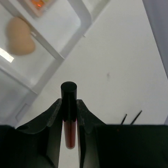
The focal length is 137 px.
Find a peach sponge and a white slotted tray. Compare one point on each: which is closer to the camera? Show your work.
Peach sponge: pixel (19, 36), depth ≈ 19.7 cm
White slotted tray: pixel (49, 53), depth ≈ 26.6 cm
Comparison: 19.7 < 26.6
Closer to the camera: peach sponge
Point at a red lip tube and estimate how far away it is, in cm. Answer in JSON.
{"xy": [69, 131], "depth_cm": 14.8}
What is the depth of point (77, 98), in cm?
33.9
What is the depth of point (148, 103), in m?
0.602
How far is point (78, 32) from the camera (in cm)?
28.9
